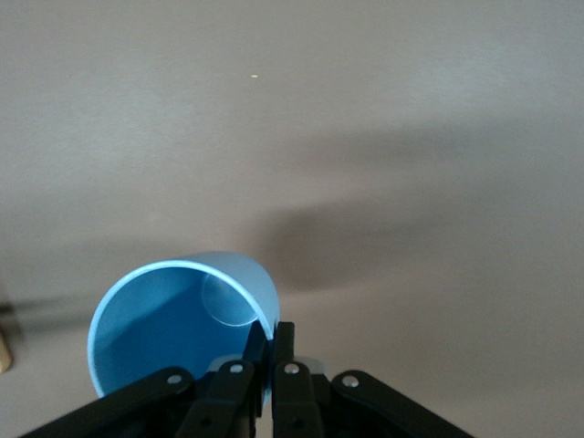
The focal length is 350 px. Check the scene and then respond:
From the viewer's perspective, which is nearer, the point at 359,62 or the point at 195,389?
the point at 195,389

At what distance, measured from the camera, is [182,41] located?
0.276 meters

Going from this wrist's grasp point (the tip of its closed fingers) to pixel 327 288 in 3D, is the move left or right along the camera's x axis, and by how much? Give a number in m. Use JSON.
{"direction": "right", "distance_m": 0.041}

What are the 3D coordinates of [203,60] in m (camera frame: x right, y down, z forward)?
(-0.072, -0.129, 0.280)

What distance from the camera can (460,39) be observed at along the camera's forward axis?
290mm

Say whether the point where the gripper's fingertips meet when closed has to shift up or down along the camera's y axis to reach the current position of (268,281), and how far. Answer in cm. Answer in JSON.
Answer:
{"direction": "up", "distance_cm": 2.9}

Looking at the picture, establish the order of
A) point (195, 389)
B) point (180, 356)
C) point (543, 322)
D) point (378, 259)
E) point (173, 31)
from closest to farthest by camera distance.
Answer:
1. point (195, 389)
2. point (180, 356)
3. point (173, 31)
4. point (378, 259)
5. point (543, 322)

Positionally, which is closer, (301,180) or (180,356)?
(180,356)

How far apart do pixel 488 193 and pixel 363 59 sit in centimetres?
16.5

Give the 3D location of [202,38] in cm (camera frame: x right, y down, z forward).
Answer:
(-7.3, -14.5, 27.6)

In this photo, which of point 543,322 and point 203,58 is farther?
point 543,322

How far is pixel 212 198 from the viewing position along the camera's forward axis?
0.306 meters

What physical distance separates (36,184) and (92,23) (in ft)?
0.453

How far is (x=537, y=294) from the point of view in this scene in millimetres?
350

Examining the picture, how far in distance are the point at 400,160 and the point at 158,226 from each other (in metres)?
0.219

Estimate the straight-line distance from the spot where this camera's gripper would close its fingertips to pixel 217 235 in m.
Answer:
0.168

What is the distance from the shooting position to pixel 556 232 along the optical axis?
33.6cm

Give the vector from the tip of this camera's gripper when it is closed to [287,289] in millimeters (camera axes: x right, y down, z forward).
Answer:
(4, 0, 165)

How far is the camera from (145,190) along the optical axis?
0.985 ft

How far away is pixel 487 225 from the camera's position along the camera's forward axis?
329 millimetres

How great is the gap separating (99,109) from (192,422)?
27.6 cm

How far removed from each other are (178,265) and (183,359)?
7.5 cm

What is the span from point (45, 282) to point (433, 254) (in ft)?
1.165

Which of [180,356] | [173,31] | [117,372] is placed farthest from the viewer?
[173,31]

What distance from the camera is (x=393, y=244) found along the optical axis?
32.7 centimetres

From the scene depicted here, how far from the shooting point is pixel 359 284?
33.3 centimetres

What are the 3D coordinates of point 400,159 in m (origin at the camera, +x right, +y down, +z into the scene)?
(0.092, -0.056, 0.309)
